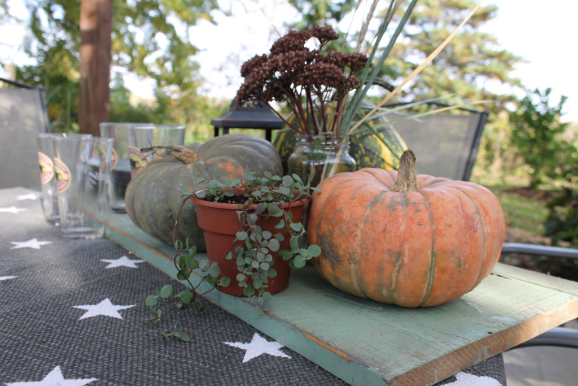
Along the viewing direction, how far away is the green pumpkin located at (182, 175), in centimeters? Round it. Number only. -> 84
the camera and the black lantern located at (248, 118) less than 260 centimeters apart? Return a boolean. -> True
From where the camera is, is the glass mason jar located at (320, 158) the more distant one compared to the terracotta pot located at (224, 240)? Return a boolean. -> True
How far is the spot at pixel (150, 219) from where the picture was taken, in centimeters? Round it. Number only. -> 84
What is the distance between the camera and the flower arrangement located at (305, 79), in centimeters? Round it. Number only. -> 71
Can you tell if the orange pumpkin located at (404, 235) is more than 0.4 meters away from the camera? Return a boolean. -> True
